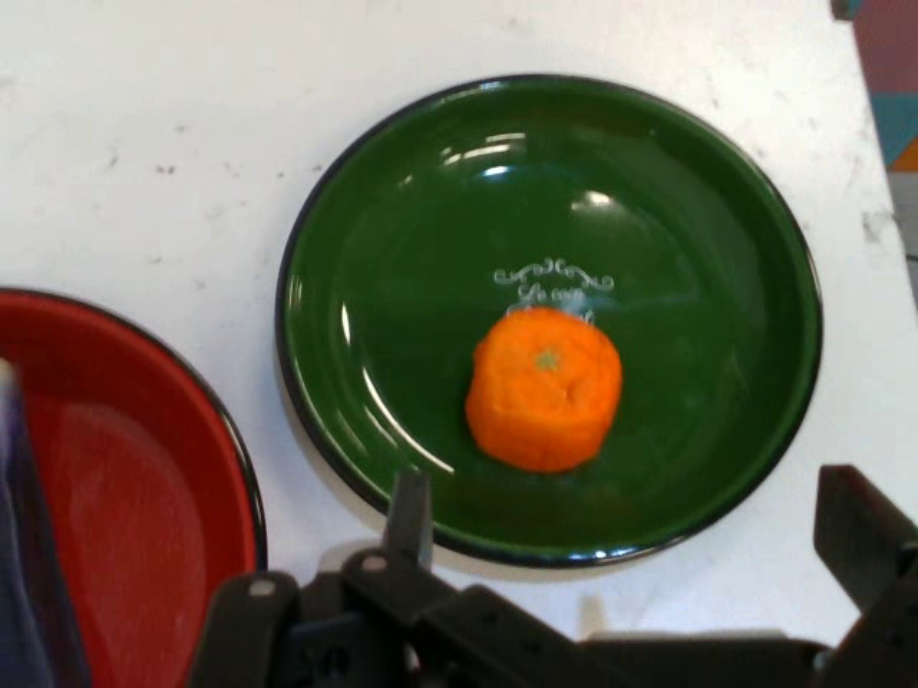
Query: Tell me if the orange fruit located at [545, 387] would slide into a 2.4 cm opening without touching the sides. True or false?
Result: False
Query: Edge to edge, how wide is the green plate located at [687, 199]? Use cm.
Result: Approx. 22.3 cm
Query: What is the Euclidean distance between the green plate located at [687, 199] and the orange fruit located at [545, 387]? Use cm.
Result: Approx. 13.3 cm
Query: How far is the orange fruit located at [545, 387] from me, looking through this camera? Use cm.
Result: Approx. 32.6 cm
